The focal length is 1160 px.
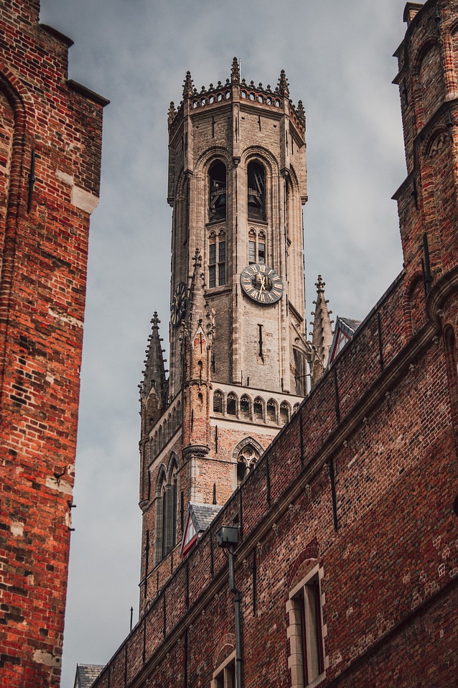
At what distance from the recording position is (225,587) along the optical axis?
23.7m

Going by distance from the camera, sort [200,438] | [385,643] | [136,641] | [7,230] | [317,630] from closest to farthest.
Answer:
[7,230] → [385,643] → [317,630] → [136,641] → [200,438]

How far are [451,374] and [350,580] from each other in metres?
4.27

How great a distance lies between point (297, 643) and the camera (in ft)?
64.1

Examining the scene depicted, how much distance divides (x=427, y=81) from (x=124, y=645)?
1817 cm

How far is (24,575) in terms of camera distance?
10.9 meters

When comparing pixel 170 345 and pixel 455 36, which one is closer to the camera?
pixel 455 36

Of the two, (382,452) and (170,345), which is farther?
(170,345)

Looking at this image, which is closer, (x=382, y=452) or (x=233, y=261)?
(x=382, y=452)

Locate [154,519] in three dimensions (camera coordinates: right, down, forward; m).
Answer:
(-4.12, 9.75, 64.76)

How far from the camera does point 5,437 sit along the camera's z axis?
11332mm

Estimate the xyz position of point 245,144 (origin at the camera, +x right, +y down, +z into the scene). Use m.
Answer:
(1.11, -13.11, 76.35)

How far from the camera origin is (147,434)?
227 ft

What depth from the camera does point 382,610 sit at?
16585 millimetres

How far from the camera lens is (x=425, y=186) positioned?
56.1 ft

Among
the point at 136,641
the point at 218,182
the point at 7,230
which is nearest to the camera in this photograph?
the point at 7,230

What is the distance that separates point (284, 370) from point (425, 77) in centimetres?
5010

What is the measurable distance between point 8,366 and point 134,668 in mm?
18645

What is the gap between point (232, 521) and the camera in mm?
24013

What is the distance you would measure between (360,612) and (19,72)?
30.3 ft

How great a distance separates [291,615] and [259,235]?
54.4 metres

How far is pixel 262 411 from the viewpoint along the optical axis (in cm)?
6427

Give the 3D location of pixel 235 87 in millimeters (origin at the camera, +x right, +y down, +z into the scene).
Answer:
(419, -17576, 79627)
